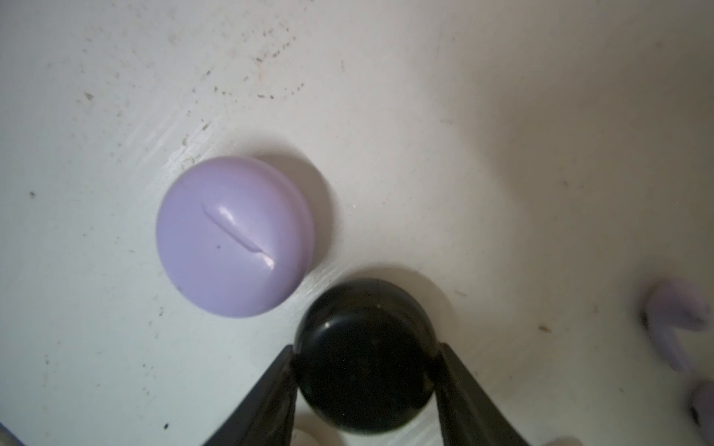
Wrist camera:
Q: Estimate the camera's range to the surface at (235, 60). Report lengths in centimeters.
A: 9
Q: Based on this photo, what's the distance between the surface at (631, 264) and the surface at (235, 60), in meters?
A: 0.15
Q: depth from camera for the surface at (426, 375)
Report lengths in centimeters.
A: 8
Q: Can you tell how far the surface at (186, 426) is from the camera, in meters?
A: 0.11
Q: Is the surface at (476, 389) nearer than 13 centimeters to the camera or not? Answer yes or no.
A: yes
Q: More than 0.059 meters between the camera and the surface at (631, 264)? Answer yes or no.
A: yes
